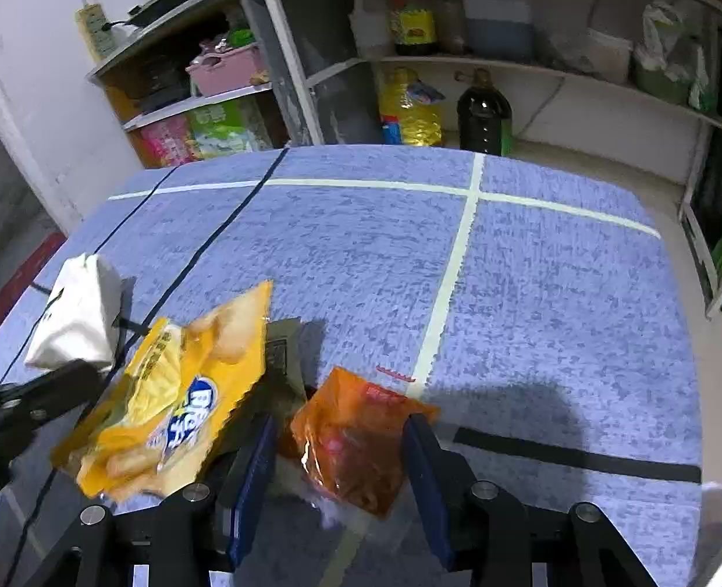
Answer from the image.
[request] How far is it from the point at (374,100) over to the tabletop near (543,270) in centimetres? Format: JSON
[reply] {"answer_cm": 103.7}
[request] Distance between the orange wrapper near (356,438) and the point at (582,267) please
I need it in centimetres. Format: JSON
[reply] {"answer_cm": 14.5}
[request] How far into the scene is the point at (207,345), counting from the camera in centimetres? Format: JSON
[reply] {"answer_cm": 13.1}
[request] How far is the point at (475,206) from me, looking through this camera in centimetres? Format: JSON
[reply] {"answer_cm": 21.1}
